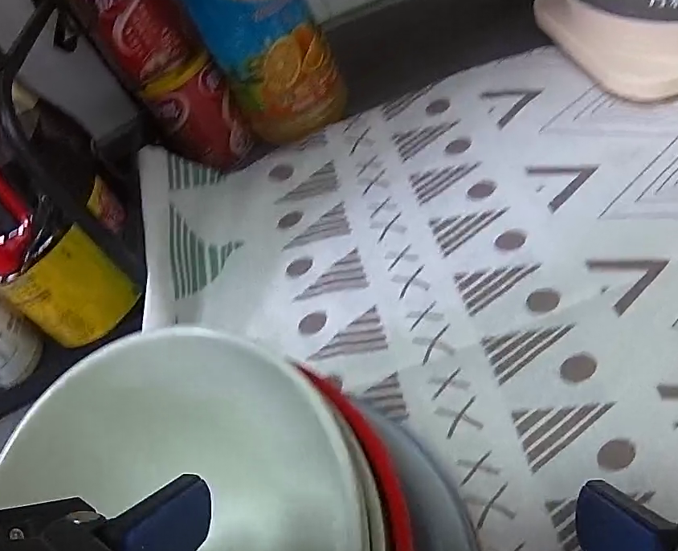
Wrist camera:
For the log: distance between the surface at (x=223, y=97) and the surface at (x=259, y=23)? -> 8 centimeters
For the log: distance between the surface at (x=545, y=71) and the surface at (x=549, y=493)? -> 30 centimeters
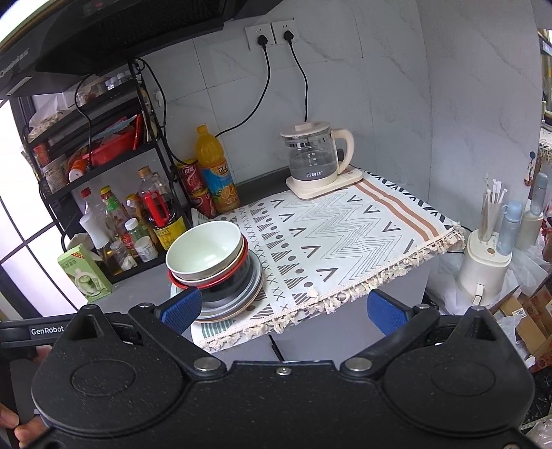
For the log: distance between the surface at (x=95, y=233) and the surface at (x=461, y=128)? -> 143 centimeters
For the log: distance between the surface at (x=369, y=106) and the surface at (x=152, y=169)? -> 83 centimeters
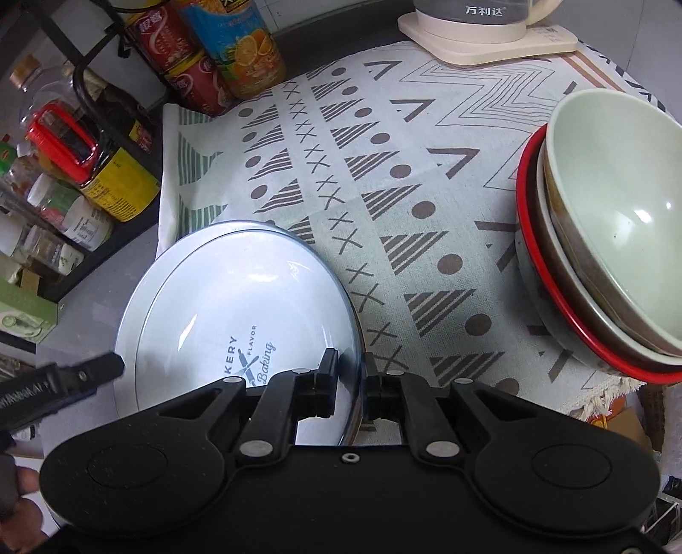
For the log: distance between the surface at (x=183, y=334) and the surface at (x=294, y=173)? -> 17 centimeters
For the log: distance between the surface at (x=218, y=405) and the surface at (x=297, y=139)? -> 28 centimeters
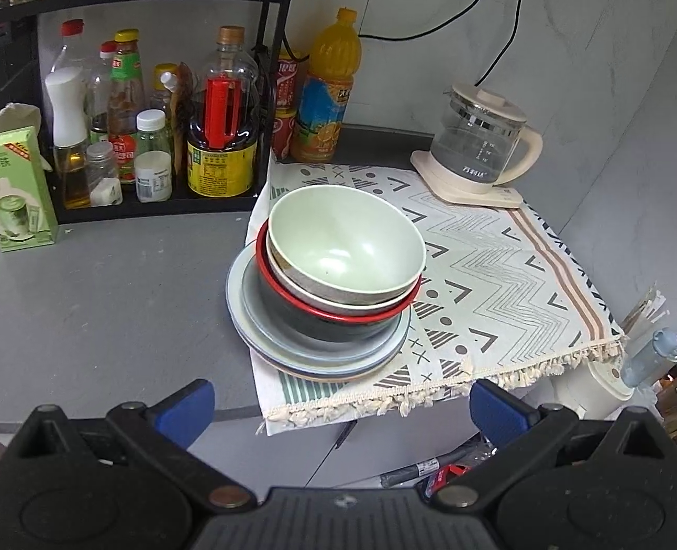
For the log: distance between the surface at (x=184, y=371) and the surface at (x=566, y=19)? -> 100 centimeters
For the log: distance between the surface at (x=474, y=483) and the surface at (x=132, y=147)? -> 56 centimeters
